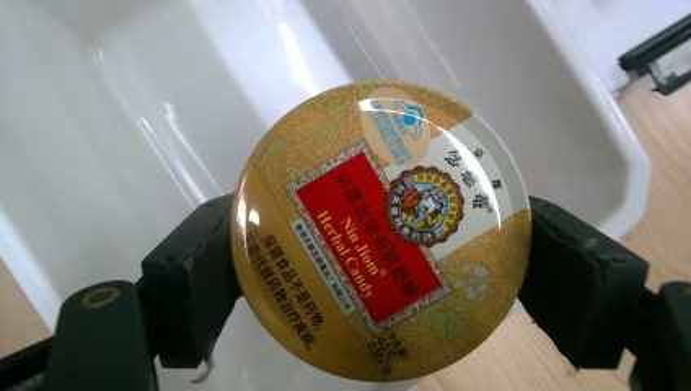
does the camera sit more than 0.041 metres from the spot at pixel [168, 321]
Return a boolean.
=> true
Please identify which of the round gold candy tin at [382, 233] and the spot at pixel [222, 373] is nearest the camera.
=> the round gold candy tin at [382, 233]
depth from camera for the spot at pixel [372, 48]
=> 0.235 metres
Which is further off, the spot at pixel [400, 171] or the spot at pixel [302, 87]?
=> the spot at pixel [302, 87]
